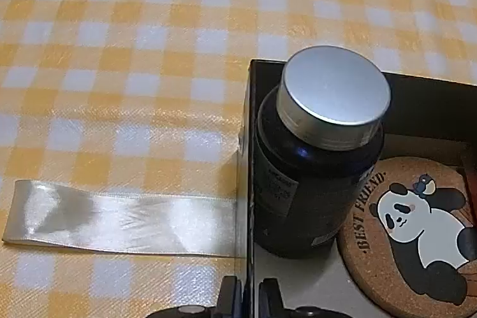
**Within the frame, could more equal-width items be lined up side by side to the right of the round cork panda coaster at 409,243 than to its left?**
No.

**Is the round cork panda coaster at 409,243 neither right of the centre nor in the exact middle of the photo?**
No.

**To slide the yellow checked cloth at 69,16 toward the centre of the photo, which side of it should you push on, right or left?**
Left.

